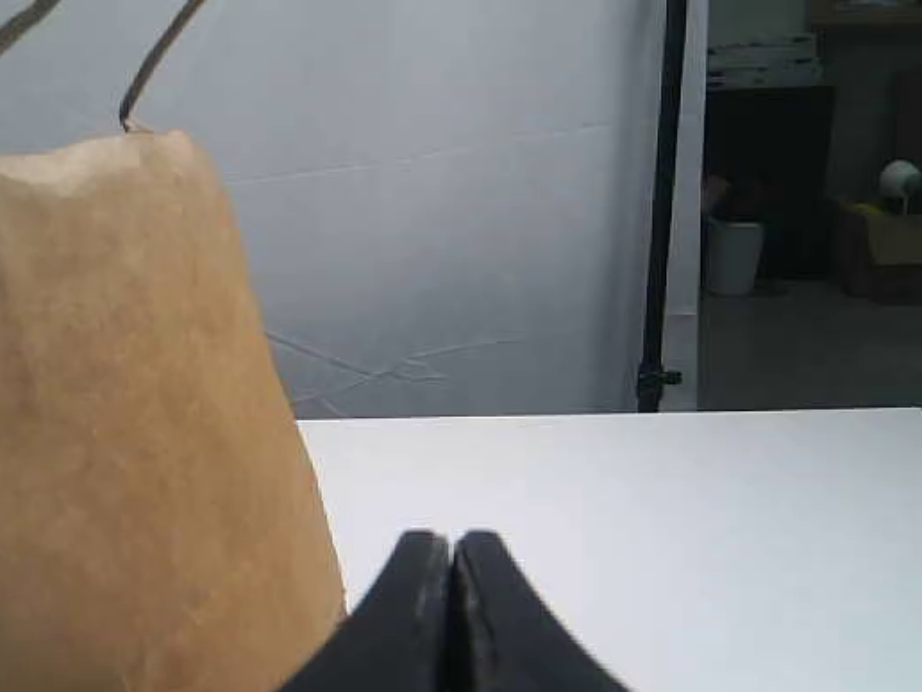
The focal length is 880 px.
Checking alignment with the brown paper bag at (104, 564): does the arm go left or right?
left
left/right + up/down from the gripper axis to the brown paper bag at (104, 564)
left by 9.1 centimeters, down by 5.4 centimeters
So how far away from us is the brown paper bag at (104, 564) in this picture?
approx. 24.0 centimeters
